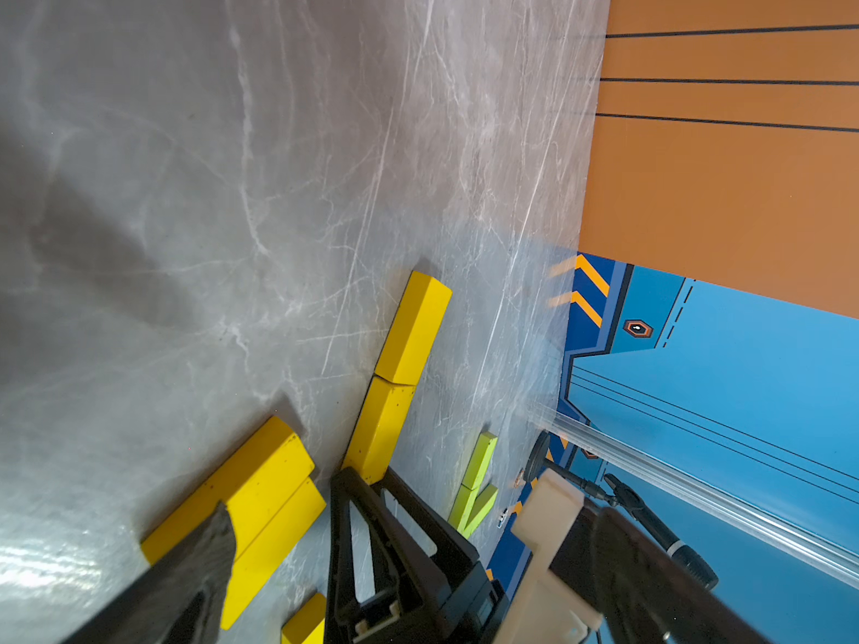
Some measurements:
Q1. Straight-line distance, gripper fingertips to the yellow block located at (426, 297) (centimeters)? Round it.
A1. About 13 cm.

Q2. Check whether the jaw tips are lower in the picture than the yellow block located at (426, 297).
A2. Yes.

